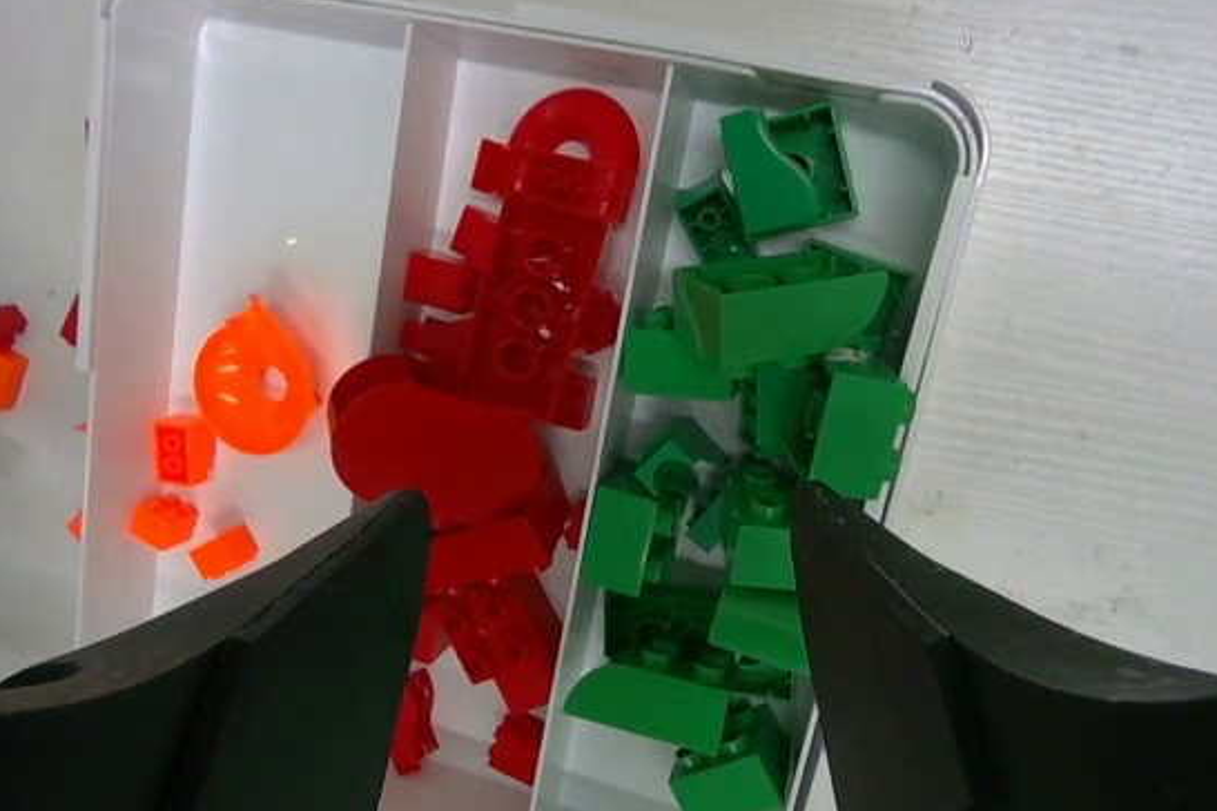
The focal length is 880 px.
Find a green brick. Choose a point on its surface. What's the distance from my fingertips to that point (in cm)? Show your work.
Where the fingertips would meet: at (608, 503), depth ~ 14.9 cm
Green brick: at (741, 783), depth ~ 26.8 cm
Forward = object depth - fingertip depth = 26.8 - 14.9 = 11.9 cm
Right of the fingertips ~ 3.6 cm
Down from the fingertips ~ 10.1 cm
Straight-line distance = sqrt(forward**2 + right**2 + down**2) = sqrt(11.9**2 + 3.6**2 + 10.1**2) = 16.0 cm
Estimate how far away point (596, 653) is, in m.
0.306
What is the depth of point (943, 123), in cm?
21.7
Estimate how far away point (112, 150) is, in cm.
28.5
